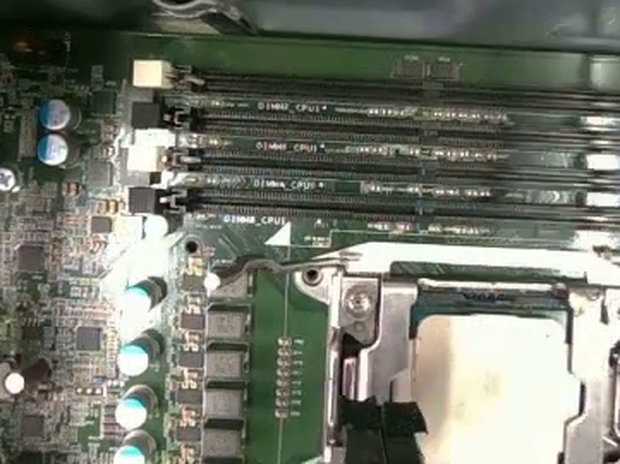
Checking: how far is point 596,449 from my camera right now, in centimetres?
18.2 centimetres, roughly.
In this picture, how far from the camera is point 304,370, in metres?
I'd estimate 0.188 metres.
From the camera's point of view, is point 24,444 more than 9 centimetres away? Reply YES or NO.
YES
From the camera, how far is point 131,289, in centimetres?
About 17.9 centimetres from the camera.
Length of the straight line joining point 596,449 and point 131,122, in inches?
Estimated: 5.8 inches.
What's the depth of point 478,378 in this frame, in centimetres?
About 17.9 centimetres from the camera.
